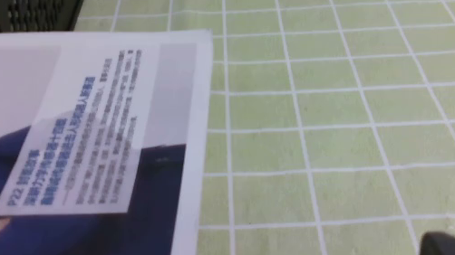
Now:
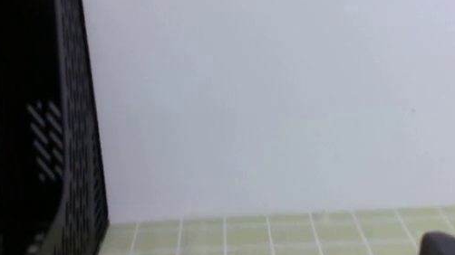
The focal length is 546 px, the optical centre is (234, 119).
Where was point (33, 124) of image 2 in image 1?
out of view
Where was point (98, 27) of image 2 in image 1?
out of view
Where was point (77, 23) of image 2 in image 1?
out of view
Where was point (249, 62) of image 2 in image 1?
out of view
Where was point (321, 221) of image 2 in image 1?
out of view
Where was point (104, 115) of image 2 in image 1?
out of view
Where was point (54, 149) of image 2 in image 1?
out of view
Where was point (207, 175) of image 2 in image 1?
out of view
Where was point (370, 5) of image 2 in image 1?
out of view
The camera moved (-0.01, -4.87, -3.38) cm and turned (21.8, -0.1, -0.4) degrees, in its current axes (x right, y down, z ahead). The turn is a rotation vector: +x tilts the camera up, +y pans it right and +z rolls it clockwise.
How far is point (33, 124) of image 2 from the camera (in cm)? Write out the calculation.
Same point in image 1: out of view, so can't triangulate
Estimated depth ≈ 52.5 cm
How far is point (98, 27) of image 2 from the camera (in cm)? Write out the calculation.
Same point in image 1: out of view, so can't triangulate
Estimated depth ≈ 49.3 cm
